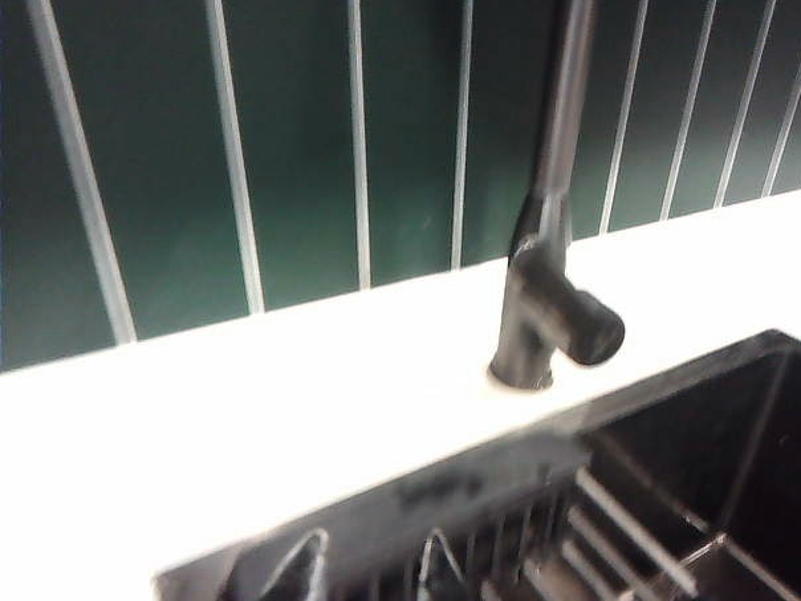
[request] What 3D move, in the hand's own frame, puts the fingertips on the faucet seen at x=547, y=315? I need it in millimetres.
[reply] 74 mm to the right / 95 mm down / 253 mm forward
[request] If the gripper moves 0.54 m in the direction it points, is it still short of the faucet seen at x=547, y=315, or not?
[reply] No
